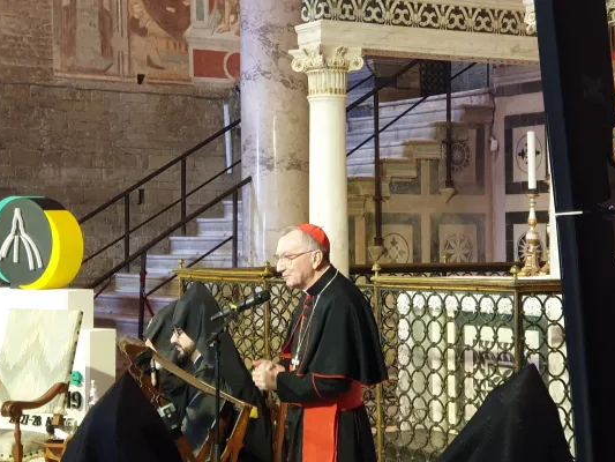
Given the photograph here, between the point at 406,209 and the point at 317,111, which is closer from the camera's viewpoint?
the point at 317,111

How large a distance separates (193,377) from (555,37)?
5.18m

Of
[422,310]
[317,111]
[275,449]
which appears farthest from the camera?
[317,111]

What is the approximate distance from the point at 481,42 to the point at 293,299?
252cm

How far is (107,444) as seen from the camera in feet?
12.5

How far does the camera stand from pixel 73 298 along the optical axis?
34.9 ft

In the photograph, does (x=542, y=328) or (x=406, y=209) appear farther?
(x=406, y=209)

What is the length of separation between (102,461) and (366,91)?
20.4 m

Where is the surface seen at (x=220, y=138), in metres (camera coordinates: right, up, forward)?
(-1.02, 1.10, 23.47)

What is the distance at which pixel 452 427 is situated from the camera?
10.7 meters

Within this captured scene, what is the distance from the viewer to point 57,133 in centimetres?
2136

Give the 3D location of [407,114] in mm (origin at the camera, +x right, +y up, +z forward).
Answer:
(1038, 1199, 20511)

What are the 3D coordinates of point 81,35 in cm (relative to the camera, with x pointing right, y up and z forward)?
(-247, 213, 2164)

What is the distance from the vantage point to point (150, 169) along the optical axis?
73.3 ft

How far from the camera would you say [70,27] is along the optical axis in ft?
70.7

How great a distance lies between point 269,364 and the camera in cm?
751

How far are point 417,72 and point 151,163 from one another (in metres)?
3.74

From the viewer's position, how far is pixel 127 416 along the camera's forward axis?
3959 mm

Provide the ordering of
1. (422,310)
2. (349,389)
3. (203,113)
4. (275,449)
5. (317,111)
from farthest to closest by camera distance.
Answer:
(203,113) → (317,111) → (422,310) → (275,449) → (349,389)

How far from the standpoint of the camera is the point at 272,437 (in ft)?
29.6

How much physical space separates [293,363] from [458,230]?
38.4 ft

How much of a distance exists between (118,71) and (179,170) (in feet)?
4.89

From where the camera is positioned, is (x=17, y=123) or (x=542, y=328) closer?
(x=542, y=328)
